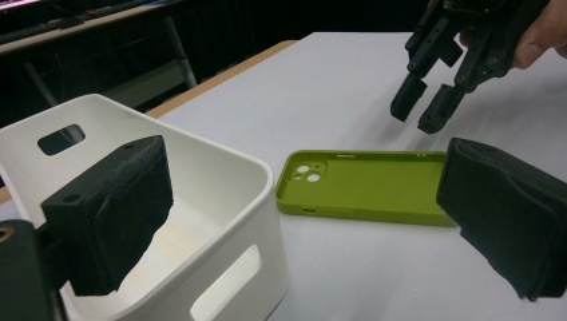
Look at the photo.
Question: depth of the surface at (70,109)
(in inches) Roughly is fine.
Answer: 12 in

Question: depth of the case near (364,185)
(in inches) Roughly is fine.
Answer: 10 in

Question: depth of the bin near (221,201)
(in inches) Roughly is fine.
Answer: 8 in

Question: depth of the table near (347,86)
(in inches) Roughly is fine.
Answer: 17 in

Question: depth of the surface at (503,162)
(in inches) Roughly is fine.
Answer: 3 in

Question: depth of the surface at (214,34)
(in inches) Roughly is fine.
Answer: 96 in

